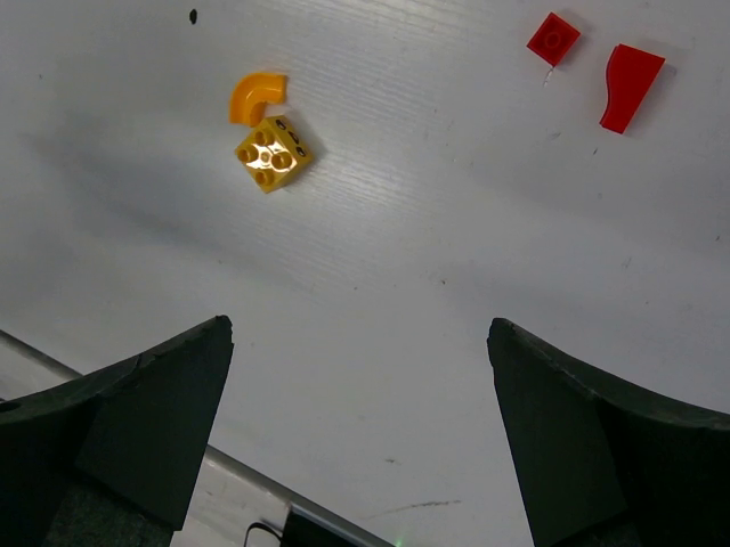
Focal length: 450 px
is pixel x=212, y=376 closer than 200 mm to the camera yes
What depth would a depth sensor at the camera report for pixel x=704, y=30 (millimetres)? 182 mm
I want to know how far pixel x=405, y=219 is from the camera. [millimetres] 260 mm
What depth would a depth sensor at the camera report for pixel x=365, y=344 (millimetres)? 305 mm
